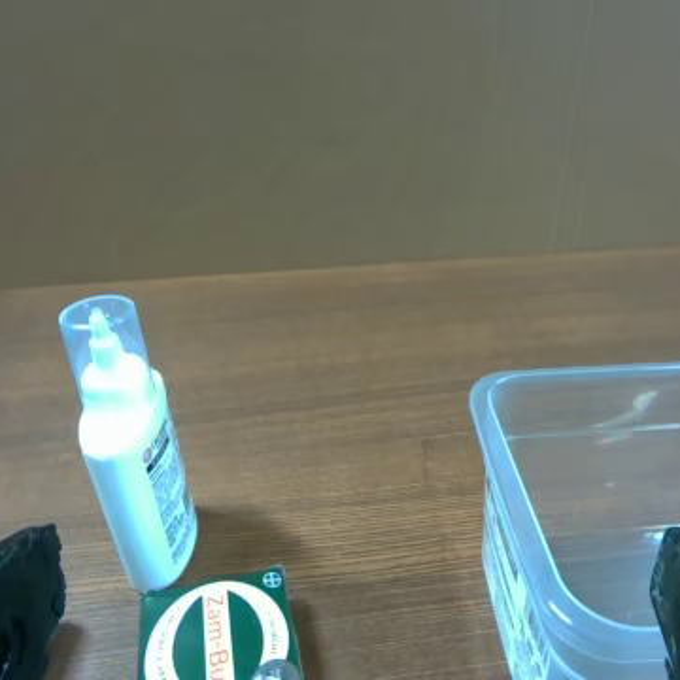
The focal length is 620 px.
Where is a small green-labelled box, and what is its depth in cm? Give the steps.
Position in the image: (220, 633)
Endpoints: (142, 622), (291, 622)
Size in the image = 291 - 142 = 149 px
Physical size ~ 6.1 cm
Depth = focal length * physical size / size in the image = 620 * 6.1 / 149 = 25.4 cm
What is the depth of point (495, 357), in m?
0.468
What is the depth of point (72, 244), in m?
0.582
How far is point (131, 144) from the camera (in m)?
0.540
